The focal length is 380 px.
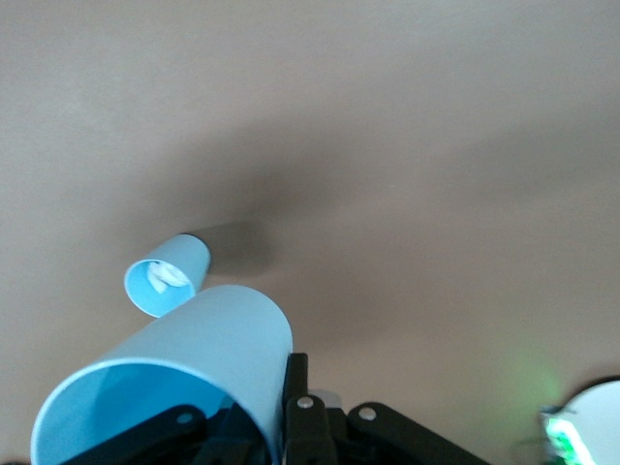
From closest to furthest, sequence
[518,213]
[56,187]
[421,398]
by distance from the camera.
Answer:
[518,213]
[56,187]
[421,398]

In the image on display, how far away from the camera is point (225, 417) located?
0.115 metres

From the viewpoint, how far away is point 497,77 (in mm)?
346

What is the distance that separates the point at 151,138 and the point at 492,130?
351mm

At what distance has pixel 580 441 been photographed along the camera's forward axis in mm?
484

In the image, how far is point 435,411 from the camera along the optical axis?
0.540m

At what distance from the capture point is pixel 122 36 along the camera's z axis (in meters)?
0.357

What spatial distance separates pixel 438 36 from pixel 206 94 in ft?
0.743

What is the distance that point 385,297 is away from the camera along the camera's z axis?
0.463 m

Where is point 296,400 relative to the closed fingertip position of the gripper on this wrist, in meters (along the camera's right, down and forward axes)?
(0.006, -0.007, -0.046)

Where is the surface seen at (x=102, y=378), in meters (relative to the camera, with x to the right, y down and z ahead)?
(-0.079, 0.055, 0.140)

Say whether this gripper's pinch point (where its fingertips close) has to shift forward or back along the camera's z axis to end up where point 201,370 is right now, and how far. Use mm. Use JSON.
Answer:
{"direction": "back", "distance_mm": 59}

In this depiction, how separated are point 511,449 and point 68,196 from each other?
0.708 m

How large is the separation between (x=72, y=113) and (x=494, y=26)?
42.4cm

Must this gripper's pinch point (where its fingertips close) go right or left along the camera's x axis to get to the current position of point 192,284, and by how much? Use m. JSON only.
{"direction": "left", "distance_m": 0.110}

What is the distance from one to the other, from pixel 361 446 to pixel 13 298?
58.2 centimetres

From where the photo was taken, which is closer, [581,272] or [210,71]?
[210,71]

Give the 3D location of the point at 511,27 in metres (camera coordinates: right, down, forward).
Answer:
(0.175, -0.182, 0.327)

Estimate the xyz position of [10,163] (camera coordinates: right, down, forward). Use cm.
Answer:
(-34.4, -8.1, 42.2)

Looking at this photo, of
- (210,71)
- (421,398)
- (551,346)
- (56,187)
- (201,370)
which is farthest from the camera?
(421,398)

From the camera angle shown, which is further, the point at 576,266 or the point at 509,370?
the point at 509,370

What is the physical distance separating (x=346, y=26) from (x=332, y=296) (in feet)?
0.975

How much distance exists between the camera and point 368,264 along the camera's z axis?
0.445m

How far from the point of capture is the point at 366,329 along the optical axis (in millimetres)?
486

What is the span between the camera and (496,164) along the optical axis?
381 millimetres

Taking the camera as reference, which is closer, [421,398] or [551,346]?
[551,346]

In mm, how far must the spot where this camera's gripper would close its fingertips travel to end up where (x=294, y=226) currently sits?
276
